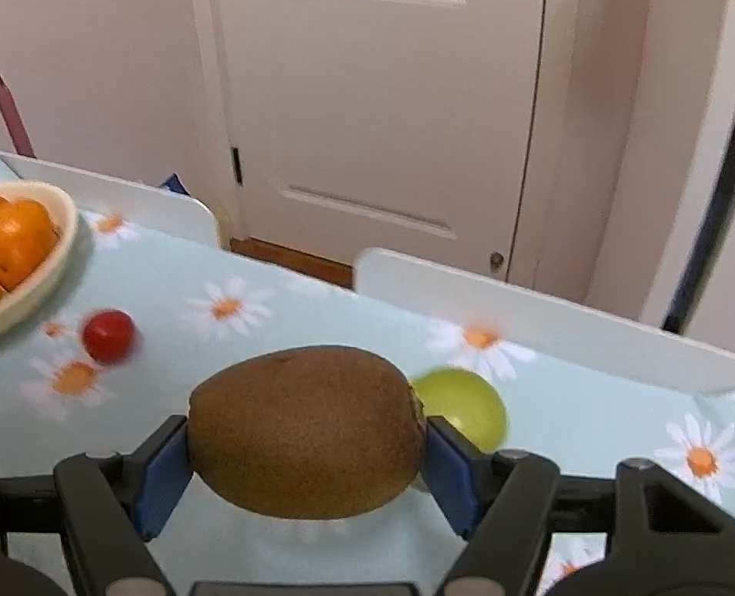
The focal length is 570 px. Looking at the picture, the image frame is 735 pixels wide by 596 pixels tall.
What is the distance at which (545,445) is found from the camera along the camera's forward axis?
0.28 meters

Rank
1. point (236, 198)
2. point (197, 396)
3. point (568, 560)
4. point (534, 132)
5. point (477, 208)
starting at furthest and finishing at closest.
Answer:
1. point (236, 198)
2. point (477, 208)
3. point (534, 132)
4. point (568, 560)
5. point (197, 396)

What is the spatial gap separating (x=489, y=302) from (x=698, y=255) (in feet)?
0.49

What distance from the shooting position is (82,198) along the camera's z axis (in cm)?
43.0

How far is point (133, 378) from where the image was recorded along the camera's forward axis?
0.31m

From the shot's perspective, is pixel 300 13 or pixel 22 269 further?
pixel 300 13

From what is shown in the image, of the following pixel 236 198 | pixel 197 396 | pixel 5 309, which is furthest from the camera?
pixel 236 198

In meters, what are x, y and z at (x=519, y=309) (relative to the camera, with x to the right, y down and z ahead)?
(0.086, 0.006, 0.317)

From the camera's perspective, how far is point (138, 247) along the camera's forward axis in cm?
39.8

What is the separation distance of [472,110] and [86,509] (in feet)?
3.97

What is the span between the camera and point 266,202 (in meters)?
1.59

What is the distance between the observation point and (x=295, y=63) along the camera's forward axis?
1275 millimetres

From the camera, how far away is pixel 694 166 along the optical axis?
293mm

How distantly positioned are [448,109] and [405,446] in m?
1.17

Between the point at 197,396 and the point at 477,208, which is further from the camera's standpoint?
the point at 477,208

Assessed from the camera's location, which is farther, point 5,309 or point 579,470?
point 5,309

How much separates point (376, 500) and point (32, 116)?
3.700 ft

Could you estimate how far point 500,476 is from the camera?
0.10 meters

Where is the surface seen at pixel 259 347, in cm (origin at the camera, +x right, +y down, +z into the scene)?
(-6.2, 2.8, 32.7)

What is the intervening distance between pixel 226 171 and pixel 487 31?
0.84m

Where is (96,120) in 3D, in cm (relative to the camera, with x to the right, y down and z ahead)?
(-58.2, -39.1, 111.5)

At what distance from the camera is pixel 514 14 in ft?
3.28

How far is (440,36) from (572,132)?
333 mm
